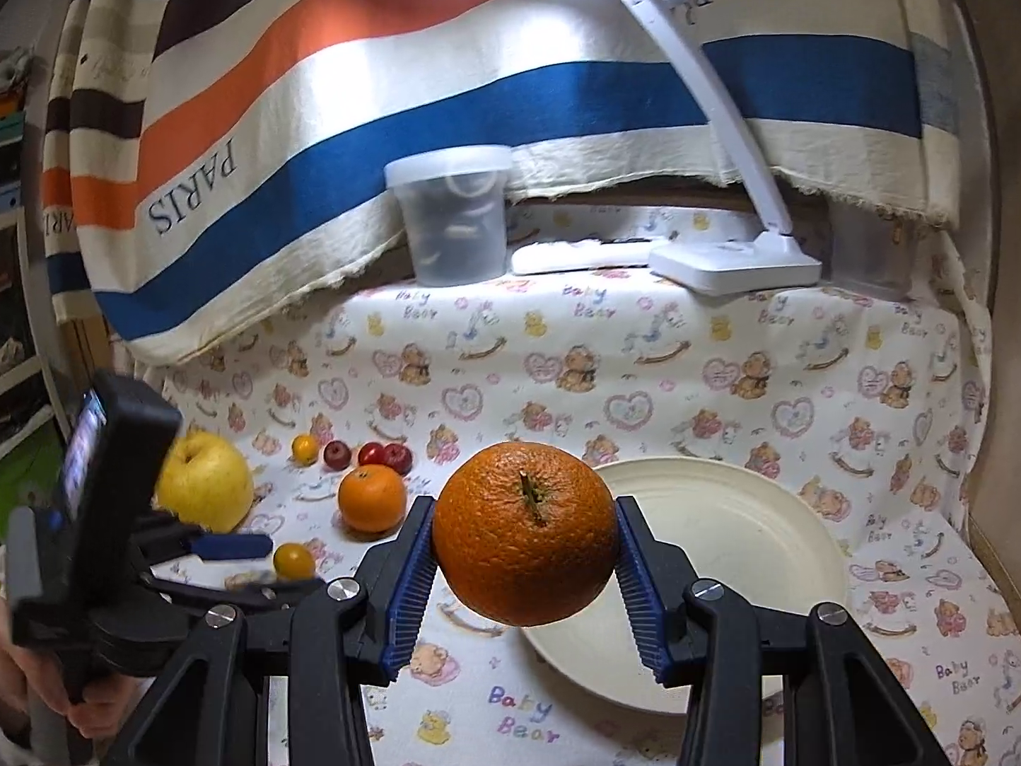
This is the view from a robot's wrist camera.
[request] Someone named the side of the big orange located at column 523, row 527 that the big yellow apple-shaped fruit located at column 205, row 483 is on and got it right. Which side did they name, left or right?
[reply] Left.
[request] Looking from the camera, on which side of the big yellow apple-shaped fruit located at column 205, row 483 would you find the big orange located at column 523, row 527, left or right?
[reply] Right.
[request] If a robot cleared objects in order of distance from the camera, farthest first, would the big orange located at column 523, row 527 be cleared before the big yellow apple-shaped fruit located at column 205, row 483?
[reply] No.
